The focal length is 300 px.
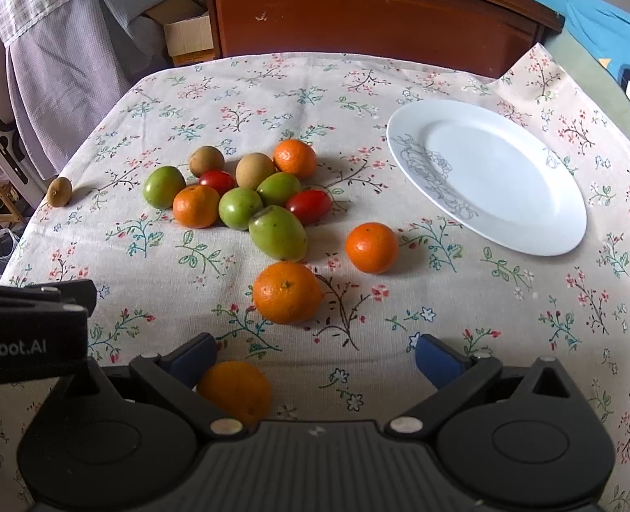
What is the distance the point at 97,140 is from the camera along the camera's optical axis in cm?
27.2

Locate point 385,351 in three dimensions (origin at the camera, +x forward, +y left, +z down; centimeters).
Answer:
(15.4, -3.7, 5.1)

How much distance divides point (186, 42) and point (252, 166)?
1.465 feet

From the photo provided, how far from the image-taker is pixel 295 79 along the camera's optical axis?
0.33 metres

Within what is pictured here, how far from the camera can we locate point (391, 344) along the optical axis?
0.16 m

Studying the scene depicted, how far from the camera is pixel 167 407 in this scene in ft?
0.21

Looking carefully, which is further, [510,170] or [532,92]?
[532,92]

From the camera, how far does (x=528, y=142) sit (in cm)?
26.1

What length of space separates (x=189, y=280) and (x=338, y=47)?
0.36 m

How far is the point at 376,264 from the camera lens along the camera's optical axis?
16.7 centimetres

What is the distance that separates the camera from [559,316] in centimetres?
16.2

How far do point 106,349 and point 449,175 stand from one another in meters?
0.28

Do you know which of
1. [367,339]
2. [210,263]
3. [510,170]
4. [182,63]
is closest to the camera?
[367,339]

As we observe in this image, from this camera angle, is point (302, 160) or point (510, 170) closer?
point (302, 160)

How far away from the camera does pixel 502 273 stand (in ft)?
0.59

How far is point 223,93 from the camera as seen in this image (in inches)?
12.41

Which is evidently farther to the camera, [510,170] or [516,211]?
[510,170]

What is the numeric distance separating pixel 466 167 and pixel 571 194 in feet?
0.39

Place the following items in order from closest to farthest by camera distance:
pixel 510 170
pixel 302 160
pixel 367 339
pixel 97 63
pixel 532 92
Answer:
pixel 367 339, pixel 302 160, pixel 510 170, pixel 532 92, pixel 97 63

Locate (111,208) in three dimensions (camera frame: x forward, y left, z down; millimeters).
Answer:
(214, 171, -41)

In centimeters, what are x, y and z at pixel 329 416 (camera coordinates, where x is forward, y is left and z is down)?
(13.4, -0.7, 7.8)

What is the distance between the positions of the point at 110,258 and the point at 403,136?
252 mm

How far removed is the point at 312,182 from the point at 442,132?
148 millimetres
